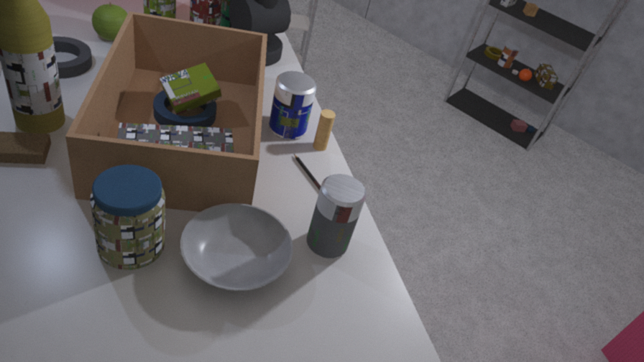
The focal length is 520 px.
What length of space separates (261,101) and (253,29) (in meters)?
0.305

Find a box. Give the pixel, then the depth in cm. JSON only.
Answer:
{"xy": [190, 88], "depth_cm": 92.3}

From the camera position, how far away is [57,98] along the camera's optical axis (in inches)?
33.25

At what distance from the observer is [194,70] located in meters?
0.944

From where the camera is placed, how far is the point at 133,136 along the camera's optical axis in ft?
2.653

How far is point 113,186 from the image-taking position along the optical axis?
2.118ft

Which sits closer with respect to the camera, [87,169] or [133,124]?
[87,169]

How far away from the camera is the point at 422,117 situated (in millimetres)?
2792

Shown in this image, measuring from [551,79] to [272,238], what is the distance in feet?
7.536

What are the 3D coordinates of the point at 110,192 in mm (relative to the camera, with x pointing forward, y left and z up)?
(637, 260, -15)

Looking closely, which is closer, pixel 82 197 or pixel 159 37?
pixel 82 197

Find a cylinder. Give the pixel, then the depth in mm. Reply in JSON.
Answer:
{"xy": [323, 130], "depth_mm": 942}

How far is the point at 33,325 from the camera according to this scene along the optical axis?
62.0cm

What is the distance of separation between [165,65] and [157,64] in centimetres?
1.5

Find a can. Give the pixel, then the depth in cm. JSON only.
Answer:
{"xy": [336, 215], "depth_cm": 72.2}

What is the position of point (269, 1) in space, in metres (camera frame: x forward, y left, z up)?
(1.073, 0.110, 0.373)

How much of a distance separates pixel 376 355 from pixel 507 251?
1.642 metres

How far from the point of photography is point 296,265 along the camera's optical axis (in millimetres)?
767

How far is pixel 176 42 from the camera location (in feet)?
3.313

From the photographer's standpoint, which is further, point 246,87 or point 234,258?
point 246,87

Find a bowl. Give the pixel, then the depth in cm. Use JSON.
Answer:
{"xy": [236, 246], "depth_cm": 76.4}
